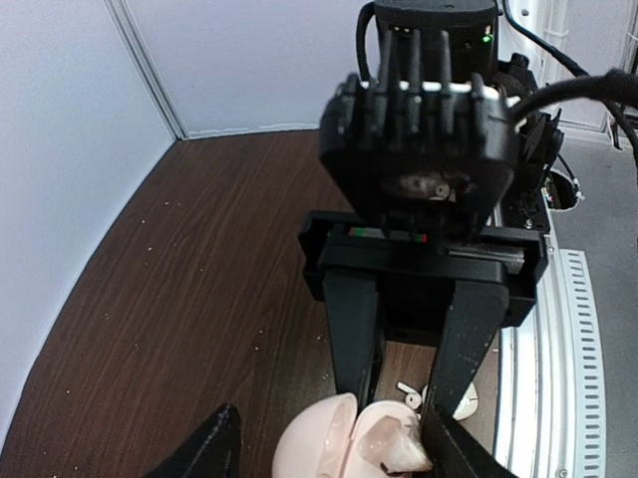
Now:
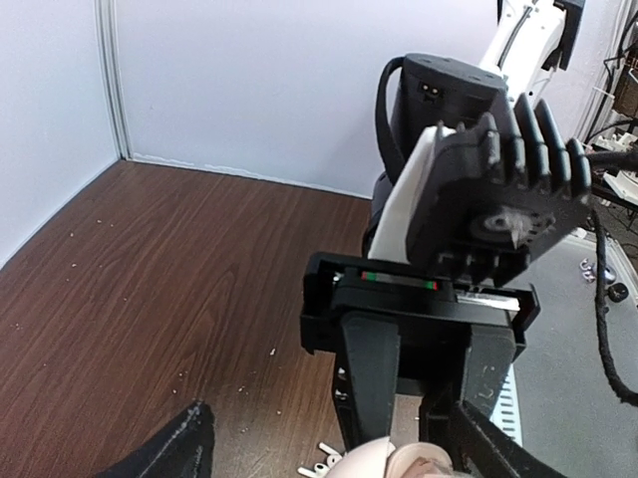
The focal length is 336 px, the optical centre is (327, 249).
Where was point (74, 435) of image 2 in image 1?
[168, 404]
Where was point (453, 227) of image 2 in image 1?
moved
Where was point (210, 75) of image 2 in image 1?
[241, 41]
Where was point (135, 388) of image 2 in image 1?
[220, 351]
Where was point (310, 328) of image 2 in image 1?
moved
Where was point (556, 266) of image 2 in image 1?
[631, 176]
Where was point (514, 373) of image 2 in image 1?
[594, 296]
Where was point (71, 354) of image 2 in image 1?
[158, 330]
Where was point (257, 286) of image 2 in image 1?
hidden
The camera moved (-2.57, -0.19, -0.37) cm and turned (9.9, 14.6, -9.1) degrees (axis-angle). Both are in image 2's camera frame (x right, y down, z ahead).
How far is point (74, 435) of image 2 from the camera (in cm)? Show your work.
Same point in image 1: (168, 404)
Lens distortion: too large to triangulate
Depth ≈ 25.7 cm
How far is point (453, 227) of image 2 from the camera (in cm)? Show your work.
Same point in image 1: it moved, so can't triangulate
Depth ≈ 7.2 cm
